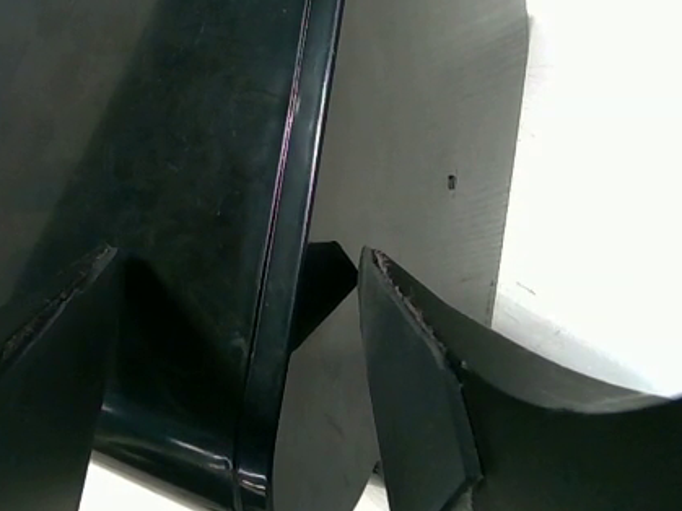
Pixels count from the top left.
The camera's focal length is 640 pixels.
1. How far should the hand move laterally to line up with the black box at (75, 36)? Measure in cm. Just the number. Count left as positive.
+5
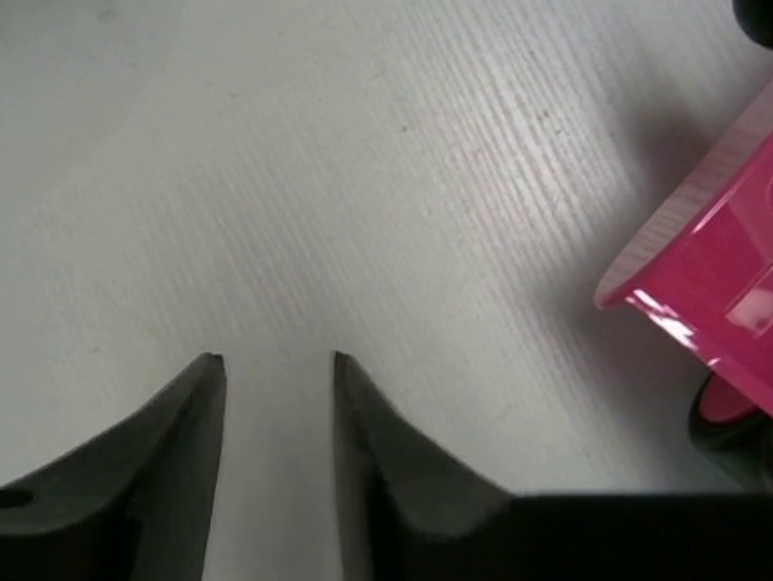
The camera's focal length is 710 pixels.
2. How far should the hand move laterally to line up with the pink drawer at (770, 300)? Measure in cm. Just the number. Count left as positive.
-12
